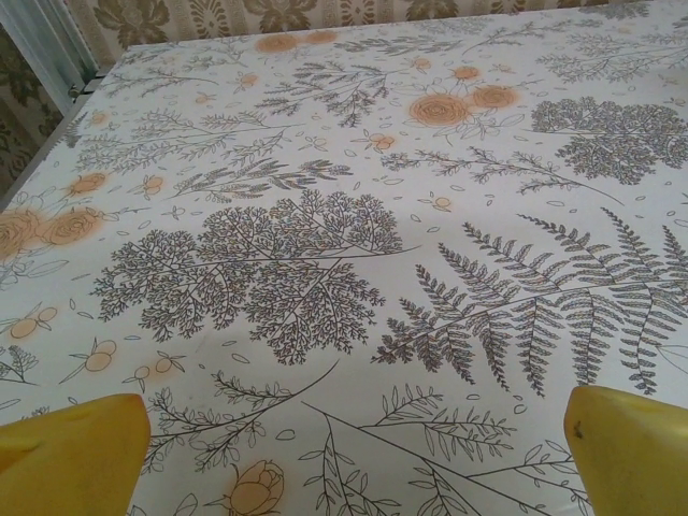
Which is closer to the camera if you compare the point at (x=655, y=447) and the point at (x=423, y=266)?
Answer:
The point at (x=655, y=447)
Is the point at (x=189, y=105) farther from the camera than the point at (x=535, y=446)?
Answer:
Yep
I want to know how far the point at (x=448, y=364) is from the camera. Roughly is fine.
Answer:
17 cm
What's the camera's distance to the point at (x=638, y=212)? Roughly is fine.
Answer:
21 cm
Find the depth of the point at (x=657, y=166). Roughly is fine.
Answer:
23 cm
